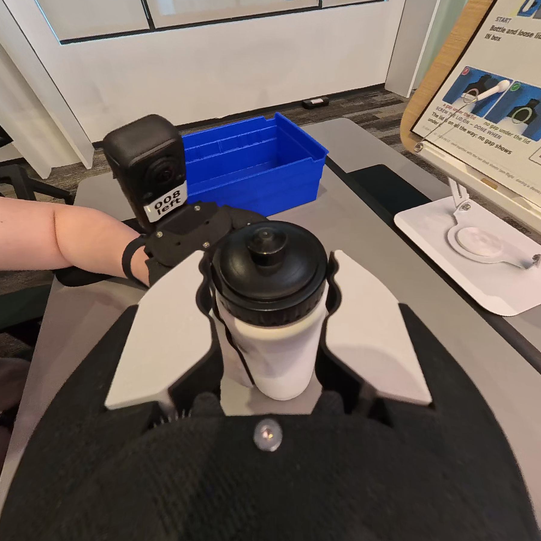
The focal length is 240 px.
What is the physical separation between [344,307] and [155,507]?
72 millimetres

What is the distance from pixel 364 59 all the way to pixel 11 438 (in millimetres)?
3717

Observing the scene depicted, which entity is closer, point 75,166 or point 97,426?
point 97,426

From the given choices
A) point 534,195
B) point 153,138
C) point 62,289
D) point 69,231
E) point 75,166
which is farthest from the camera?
point 75,166

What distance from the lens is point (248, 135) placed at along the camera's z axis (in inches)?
20.97

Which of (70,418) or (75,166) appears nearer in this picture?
(70,418)

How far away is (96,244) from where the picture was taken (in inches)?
12.83

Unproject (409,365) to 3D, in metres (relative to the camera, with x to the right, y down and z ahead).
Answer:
(0.039, 0.027, 0.069)

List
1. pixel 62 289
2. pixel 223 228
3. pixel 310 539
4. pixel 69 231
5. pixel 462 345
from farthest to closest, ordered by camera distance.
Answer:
pixel 62 289
pixel 69 231
pixel 462 345
pixel 223 228
pixel 310 539

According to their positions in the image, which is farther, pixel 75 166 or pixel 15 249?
pixel 75 166

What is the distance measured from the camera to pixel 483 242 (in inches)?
14.88

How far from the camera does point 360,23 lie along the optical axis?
2.389 m

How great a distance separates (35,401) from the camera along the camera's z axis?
0.299m

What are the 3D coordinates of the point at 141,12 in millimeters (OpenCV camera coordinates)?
(-1029, -2065, 1890)

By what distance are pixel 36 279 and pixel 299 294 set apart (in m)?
1.862

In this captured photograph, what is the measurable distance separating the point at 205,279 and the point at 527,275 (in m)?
0.466

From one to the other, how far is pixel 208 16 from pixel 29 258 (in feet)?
9.110

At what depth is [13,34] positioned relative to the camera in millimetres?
1632

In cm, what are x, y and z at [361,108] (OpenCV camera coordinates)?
(99.9, -177.7, 260.0)

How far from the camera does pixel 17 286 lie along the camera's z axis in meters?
1.376

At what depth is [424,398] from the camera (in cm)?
6.1

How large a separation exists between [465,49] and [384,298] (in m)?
0.383

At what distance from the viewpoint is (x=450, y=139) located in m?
0.299
